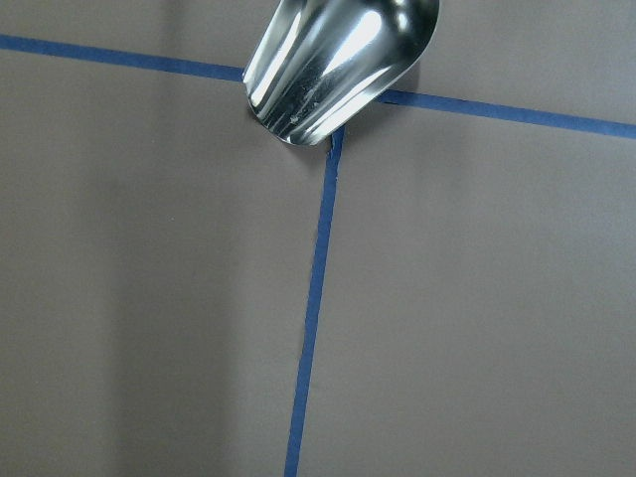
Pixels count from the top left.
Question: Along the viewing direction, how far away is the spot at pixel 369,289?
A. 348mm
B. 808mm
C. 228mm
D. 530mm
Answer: A

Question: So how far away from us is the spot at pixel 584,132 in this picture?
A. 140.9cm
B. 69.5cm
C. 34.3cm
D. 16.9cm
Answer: C

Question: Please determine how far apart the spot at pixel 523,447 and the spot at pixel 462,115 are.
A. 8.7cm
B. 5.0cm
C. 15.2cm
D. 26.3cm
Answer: D

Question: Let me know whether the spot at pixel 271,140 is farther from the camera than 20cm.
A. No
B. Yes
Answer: B

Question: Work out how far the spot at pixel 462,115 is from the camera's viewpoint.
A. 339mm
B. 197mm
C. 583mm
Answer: A

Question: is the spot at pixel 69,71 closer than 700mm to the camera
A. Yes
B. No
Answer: A

